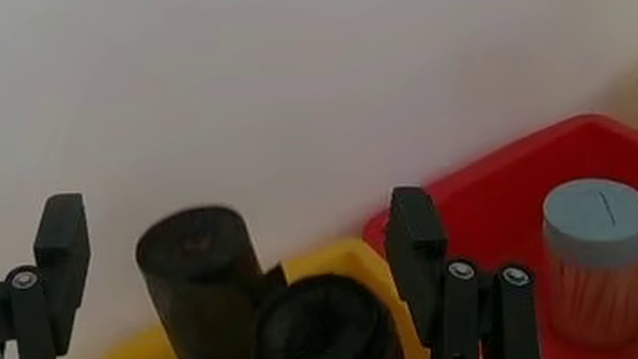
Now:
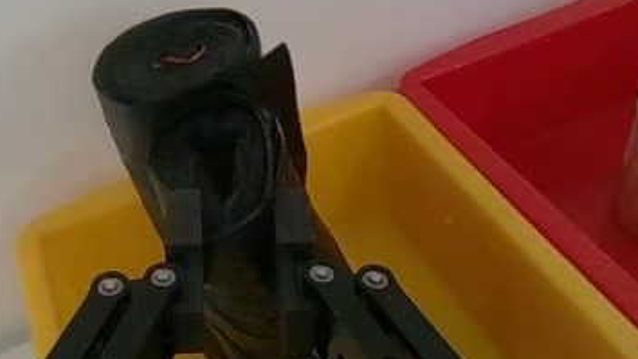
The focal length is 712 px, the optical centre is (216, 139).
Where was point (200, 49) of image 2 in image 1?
[207, 237]
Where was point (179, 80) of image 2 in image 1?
[194, 260]
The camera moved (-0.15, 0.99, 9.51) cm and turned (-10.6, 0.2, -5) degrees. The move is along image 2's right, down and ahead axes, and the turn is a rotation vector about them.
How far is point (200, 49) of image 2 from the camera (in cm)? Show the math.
Same point in image 1: (207, 237)
Lens distortion: small
Corrected for the turn = (207, 237) rotated by (10.6, -0.2, 5) degrees = (202, 104)
Disparity in y = 104 - 49 = 55 px
Pixels from centre = 104 - 139 = -35 px
Depth = (focal length * move down - pixels from centre * move ahead) / disparity = (712 * 0.99 - (-35) * 9.51) / 55 = (704.88 - (-332.85)) / 55 = 1037.73 / 55 = 18.9 cm
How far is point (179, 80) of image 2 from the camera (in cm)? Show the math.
Same point in image 1: (194, 260)
Lens distortion: small
Corrected for the turn = (194, 260) rotated by (10.6, -0.2, 5) degrees = (187, 125)
Disparity in y = 125 - 80 = 45 px
Pixels from centre = 125 - 139 = -14 px
Depth = (focal length * move down - pixels from centre * move ahead) / disparity = (712 * 0.99 - (-14) * 9.51) / 45 = (704.88 - (-133.14)) / 45 = 838.02 / 45 = 18.6 cm
